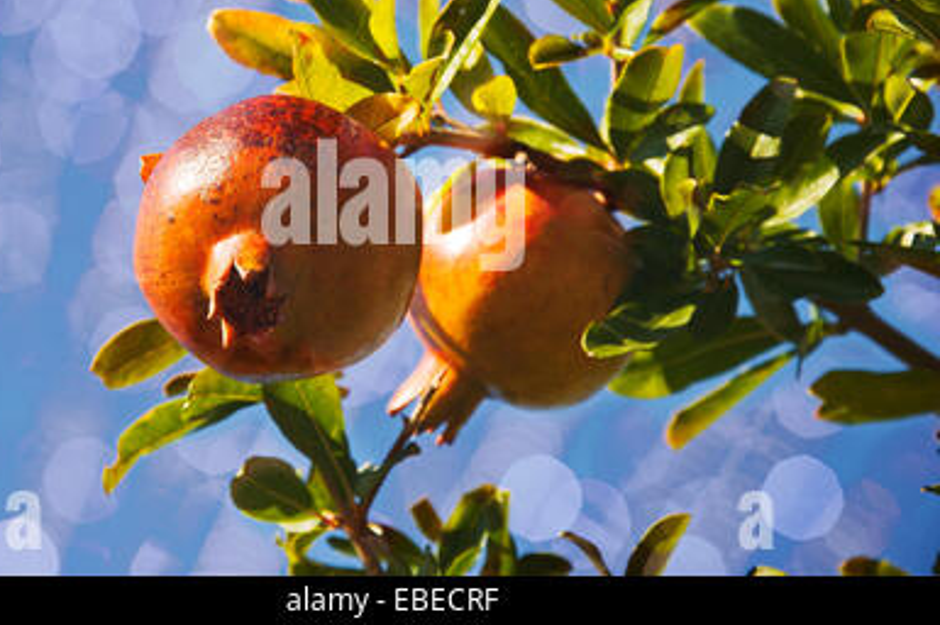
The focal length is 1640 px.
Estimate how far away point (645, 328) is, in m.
0.455
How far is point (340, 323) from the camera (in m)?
0.399
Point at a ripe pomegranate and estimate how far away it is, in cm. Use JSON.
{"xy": [260, 267], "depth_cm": 38.3}
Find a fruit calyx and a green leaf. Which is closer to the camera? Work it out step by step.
Fruit calyx: at (242, 289), depth ≈ 38.5 cm
Green leaf: at (692, 360), depth ≈ 56.9 cm
Comparison: 38.5 < 56.9
Answer: fruit calyx
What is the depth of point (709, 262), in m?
0.501
